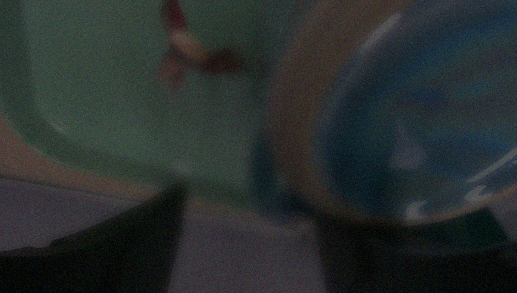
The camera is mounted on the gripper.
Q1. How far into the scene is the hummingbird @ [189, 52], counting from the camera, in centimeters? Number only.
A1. 16.2

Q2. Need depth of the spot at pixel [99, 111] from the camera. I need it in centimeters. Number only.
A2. 18.6

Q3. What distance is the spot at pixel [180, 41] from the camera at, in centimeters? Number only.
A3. 15.8

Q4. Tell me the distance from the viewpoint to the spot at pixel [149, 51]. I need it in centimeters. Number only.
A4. 16.1

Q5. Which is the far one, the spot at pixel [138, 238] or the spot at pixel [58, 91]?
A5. spot at pixel [58, 91]

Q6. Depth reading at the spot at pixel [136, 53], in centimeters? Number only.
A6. 16.2

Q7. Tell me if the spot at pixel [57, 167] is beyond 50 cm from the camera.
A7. no

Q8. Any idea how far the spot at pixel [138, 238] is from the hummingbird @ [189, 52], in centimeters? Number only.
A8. 11.6

